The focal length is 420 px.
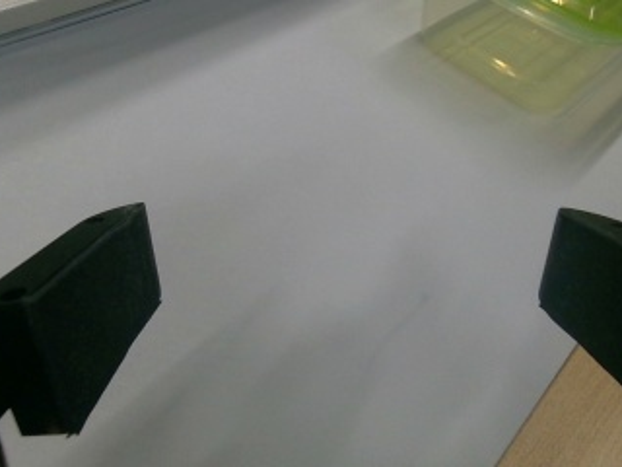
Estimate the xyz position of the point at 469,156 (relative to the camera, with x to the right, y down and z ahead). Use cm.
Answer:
(7.0, -3.4, 18.4)

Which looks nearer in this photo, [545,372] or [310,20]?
[545,372]

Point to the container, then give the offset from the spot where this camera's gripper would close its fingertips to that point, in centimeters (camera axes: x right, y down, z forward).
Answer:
(539, 49), offset (11.8, -10.7, 12.6)

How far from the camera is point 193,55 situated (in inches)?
8.01

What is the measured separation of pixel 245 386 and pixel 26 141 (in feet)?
0.42

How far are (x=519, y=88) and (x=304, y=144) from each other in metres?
0.12

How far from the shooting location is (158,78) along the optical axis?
19.2 cm

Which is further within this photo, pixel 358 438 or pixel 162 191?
pixel 162 191

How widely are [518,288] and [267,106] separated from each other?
128 millimetres

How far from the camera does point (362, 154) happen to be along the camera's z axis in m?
0.18

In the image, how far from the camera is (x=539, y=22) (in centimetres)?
25.3

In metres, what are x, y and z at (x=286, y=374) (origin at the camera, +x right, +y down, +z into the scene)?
(-0.007, 0.042, 0.125)

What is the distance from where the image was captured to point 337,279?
14.5cm

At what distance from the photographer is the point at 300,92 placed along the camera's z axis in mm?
196

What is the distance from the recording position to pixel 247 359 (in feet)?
0.42

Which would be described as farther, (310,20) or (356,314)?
(310,20)

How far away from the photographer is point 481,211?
0.17m

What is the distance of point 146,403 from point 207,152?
0.313ft
